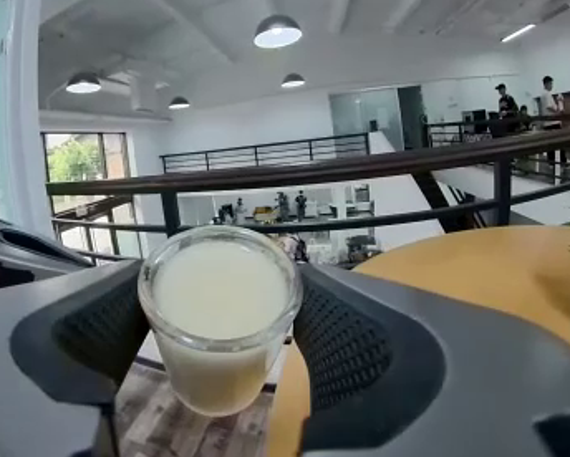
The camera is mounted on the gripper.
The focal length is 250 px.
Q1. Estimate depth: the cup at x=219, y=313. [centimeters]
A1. Its depth is about 8.0 cm.

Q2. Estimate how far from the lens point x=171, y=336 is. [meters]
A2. It's 0.076 m away.

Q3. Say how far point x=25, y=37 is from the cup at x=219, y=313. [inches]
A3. My estimate is 62.5 in.

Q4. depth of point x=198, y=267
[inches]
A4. Its depth is about 3.4 in.

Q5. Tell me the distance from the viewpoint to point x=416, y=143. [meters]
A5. About 5.982 m.

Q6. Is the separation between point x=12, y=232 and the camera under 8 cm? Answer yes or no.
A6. No

